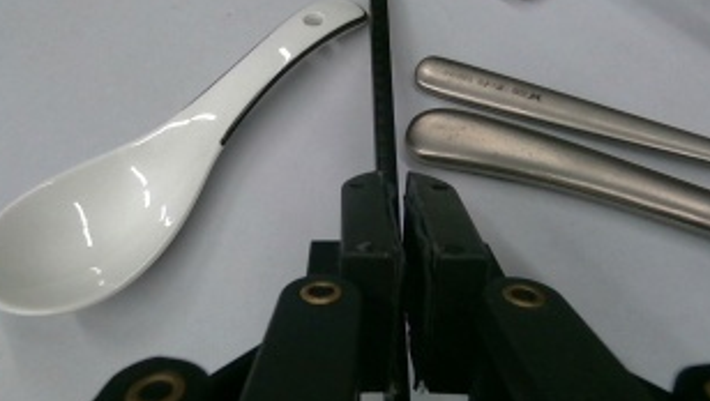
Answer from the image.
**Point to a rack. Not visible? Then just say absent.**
absent

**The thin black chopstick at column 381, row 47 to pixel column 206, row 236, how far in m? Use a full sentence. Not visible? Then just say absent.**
Pixel column 206, row 236 lies at a distance from the thin black chopstick at column 381, row 47 of about 0.078 m.

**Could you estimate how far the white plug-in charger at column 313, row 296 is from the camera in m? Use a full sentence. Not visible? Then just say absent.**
absent

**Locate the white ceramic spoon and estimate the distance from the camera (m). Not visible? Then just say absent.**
column 121, row 210, 0.134 m

